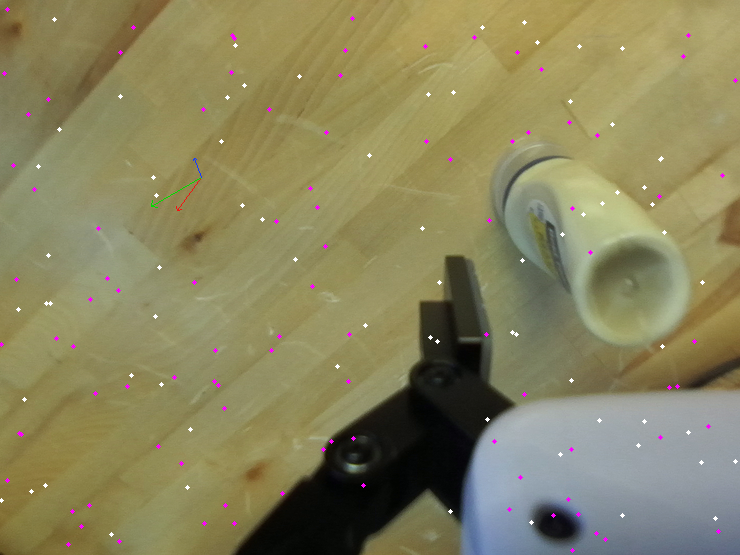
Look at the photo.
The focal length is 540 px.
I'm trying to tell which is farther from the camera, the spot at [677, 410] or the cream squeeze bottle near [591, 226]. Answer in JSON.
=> {"value": "cream squeeze bottle near [591, 226]"}
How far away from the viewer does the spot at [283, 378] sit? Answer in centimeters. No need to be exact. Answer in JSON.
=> {"value_cm": 35}
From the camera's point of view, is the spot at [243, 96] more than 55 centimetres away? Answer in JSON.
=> {"value": false}
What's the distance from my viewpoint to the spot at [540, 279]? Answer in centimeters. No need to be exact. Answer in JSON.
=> {"value_cm": 32}
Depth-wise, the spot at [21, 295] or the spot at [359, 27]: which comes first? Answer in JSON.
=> {"value": "spot at [359, 27]"}
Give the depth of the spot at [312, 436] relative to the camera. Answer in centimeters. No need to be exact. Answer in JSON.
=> {"value_cm": 37}
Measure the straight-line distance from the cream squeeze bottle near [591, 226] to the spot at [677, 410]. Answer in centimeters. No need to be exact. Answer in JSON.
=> {"value_cm": 10}
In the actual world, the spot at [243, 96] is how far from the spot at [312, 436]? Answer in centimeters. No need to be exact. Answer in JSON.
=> {"value_cm": 22}
